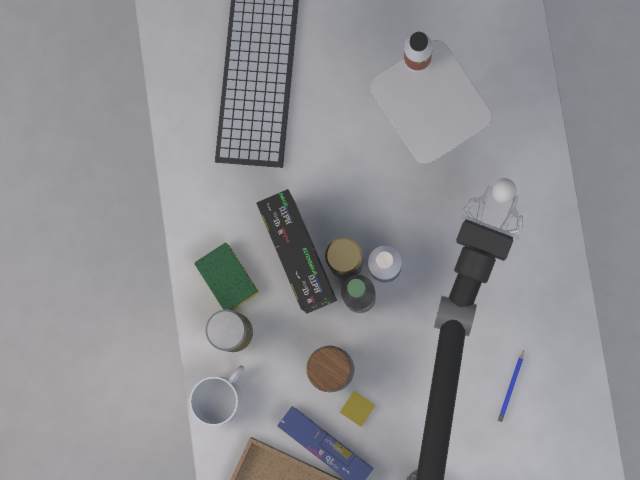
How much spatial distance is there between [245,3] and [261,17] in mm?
42

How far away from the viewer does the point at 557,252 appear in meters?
2.27

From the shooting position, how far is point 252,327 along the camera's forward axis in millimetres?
2287

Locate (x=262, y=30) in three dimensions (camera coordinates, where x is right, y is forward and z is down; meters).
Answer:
(-0.110, 2.340, -0.400)

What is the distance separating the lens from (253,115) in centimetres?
232.5

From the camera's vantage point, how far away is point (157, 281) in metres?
3.21

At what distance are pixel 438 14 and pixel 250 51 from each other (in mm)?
366

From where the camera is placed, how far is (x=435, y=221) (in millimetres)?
2294

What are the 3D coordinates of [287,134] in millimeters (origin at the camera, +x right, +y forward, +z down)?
(-62, 2331, -201)

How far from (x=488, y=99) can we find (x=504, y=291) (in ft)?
1.20

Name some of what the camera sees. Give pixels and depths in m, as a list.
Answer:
- sponge [226,277]: 2.269 m
- pencil [511,387]: 2.242 m

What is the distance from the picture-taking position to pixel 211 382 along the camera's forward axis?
89.81 inches

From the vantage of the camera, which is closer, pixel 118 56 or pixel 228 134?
pixel 228 134

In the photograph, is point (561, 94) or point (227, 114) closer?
point (227, 114)

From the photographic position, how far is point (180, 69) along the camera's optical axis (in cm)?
235.8

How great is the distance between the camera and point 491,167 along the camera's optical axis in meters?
2.30

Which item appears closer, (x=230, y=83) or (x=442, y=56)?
(x=442, y=56)

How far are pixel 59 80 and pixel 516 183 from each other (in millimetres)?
1494
